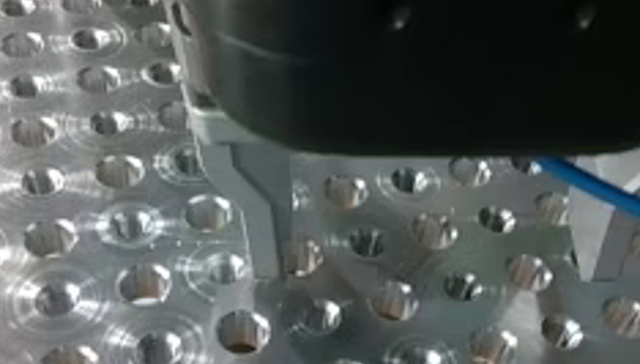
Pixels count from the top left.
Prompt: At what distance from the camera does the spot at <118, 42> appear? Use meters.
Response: Its depth is about 0.196 m.

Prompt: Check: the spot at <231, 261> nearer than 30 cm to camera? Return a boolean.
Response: True

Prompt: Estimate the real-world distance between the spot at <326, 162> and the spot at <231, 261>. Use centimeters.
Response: It comes to 3.3 cm.

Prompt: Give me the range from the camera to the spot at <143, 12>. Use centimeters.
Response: It's 20.5 cm away.

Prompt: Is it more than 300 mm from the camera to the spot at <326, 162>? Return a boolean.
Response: False

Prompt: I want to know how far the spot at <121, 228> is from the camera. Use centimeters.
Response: About 15.9 cm.

